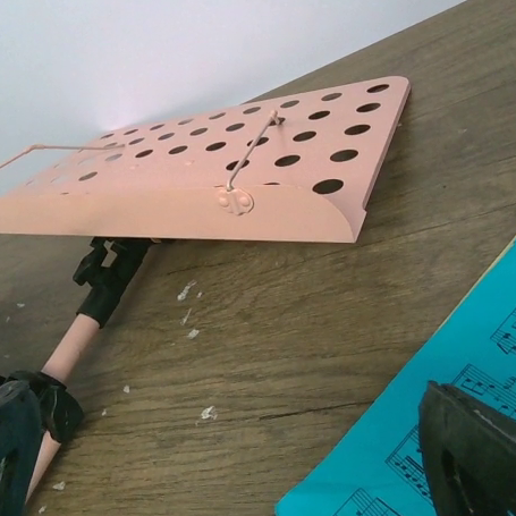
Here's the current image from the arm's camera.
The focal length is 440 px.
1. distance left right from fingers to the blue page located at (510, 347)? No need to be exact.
About 5in to the right, I think.
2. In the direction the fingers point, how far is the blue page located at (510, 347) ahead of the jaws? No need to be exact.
Around 4in to go.
